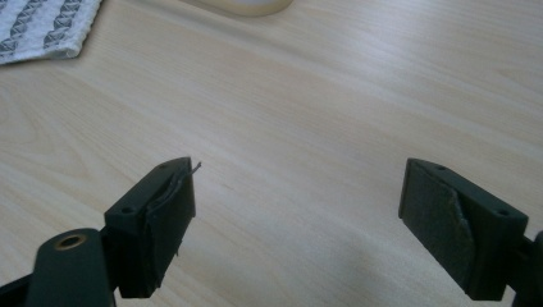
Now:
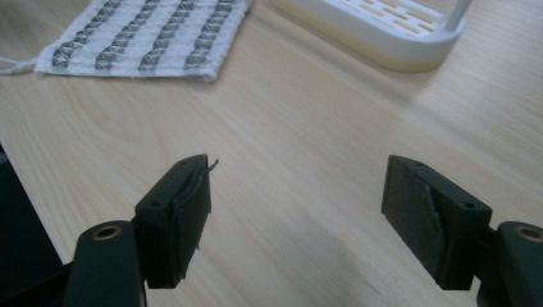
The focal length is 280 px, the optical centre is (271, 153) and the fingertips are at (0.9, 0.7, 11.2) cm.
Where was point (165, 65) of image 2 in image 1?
[24, 48]
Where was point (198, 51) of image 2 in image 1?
[58, 29]
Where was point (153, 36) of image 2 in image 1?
[8, 24]
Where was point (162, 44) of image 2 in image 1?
[19, 29]
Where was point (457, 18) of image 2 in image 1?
out of view
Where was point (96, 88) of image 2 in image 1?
out of view
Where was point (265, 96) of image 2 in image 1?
[130, 59]
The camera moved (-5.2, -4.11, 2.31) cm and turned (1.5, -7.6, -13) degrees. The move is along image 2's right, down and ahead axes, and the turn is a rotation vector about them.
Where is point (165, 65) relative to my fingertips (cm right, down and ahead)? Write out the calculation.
Match in image 1: (24, 48)
Lens distortion: small
Corrected for the turn = (24, 48) rotated by (-1.5, 7.6, 13) degrees = (110, 22)
Shift in x = 110 − 165 = -55 px
Pixels from centre = 110 − 271 = -161 px
Depth = (focal length × move right − pixels from centre × move ahead) / shift = (280 × (-5.2) − (-161) × 2.31) / (-55) = (-1456 − (-371.91)) / (-55) = -1084.09 / (-55) = 19.7 cm
Right of the camera = (x − centre x) × depth / focal length = (165 − 271) × 19.7 / 280 = -7.5 cm
Down from the camera = (y − centre y) × depth / focal length = (65 − 153) × 19.7 / 280 = -6.2 cm
Offset = (right, down, depth) − fingertips = (-7.5, -6.2, 19.7) − (0.9, 0.7, 11.2) = (-8.4, -6.9, 8.5) cm
Would closing now pinch that exact spot? no
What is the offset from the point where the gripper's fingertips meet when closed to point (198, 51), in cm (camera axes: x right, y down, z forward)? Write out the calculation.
Match in image 1: (58, 29)
Lens distortion: small
Corrected for the turn = (58, 29) rotated by (-1.5, 7.6, 13) degrees = (142, 10)
Shift in x = 142 − 198 = -56 px
Pixels from centre = 142 − 271 = -129 px
Depth = (focal length × move right − pixels from centre × move ahead) / shift = (280 × (-5.2) − (-129) × 2.31) / (-56) = (-1456 − (-297.99)) / (-56) = -1158.01 / (-56) = 20.7 cm
Right of the camera = (x − centre x) × depth / focal length = (198 − 271) × 20.7 / 280 = -5.4 cm
Down from the camera = (y − centre y) × depth / focal length = (51 − 153) × 20.7 / 280 = -7.5 cm
Offset = (right, down, depth) − fingertips = (-5.4, -7.5, 20.7) − (0.9, 0.7, 11.2) = (-6.3, -8.2, 9.5) cm
Would closing now pinch that exact spot? no
